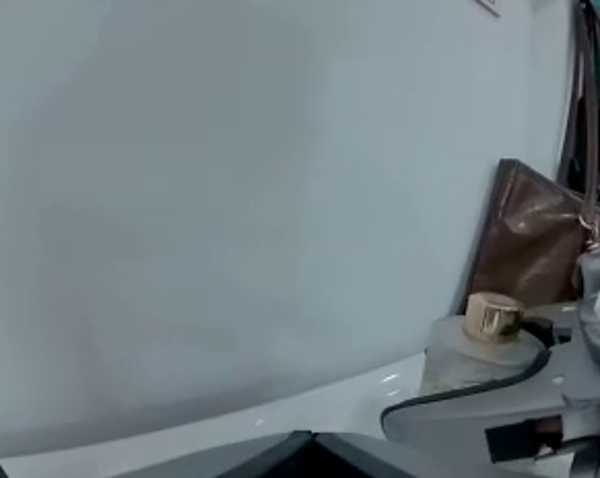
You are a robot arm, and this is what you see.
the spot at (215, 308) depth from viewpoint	19.4 cm
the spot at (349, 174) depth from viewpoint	22.1 cm
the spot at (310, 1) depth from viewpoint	18.3 cm
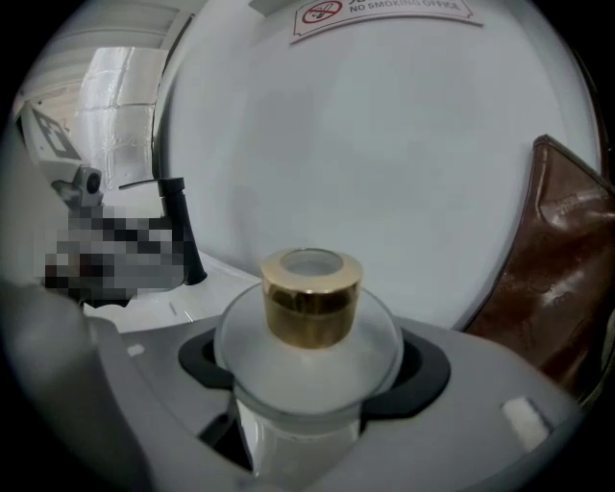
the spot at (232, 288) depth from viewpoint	19.9 cm
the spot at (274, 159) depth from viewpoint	16.7 cm
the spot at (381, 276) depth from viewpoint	14.1 cm
